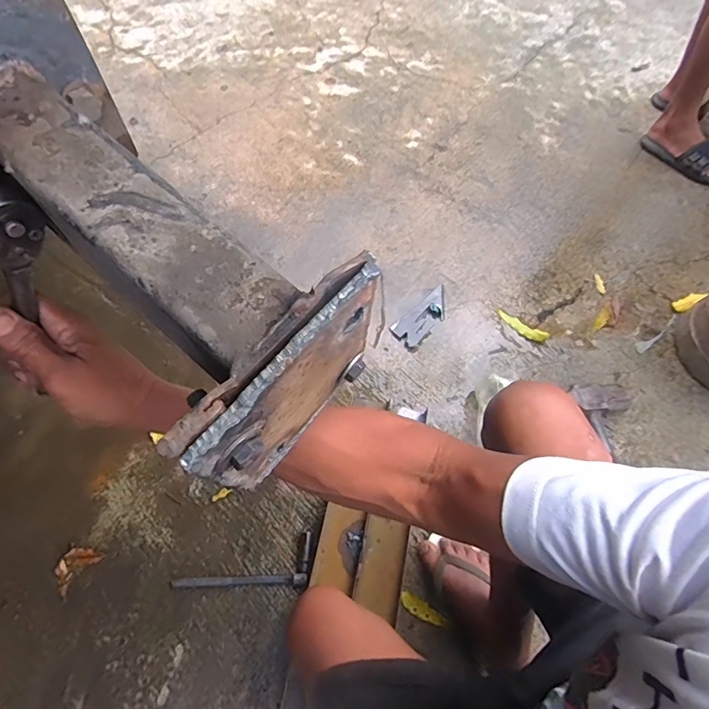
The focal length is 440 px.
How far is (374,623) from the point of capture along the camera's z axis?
58.5 cm

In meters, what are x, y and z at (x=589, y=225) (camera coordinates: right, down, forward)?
(0.600, -0.329, 1.135)

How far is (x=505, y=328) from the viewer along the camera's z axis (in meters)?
0.998

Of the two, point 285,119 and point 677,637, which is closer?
point 677,637

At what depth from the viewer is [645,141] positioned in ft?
4.058

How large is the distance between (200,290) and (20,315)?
0.191 m

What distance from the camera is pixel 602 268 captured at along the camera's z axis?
1.070m

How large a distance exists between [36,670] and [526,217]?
53.06 inches

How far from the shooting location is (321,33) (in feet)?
5.149

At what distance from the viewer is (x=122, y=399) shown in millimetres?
330

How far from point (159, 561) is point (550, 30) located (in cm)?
198.2

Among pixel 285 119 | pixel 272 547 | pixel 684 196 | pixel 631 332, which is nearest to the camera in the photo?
pixel 272 547

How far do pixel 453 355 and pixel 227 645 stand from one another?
67.8cm

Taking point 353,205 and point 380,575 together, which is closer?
point 380,575

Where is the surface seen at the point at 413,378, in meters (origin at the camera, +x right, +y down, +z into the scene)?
(0.125, 0.051, 0.944)

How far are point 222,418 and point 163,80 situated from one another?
164.8cm

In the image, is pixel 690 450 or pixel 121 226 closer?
pixel 121 226

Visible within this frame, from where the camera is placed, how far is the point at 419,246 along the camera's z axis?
1131mm

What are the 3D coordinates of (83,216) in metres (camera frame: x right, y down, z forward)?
(-0.129, -0.066, 0.212)

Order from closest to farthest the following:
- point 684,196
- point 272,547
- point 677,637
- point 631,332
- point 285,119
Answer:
point 677,637
point 272,547
point 631,332
point 684,196
point 285,119

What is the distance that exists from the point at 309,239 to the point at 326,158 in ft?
1.030

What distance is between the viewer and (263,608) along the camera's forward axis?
0.730m

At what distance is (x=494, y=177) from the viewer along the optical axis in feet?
4.062
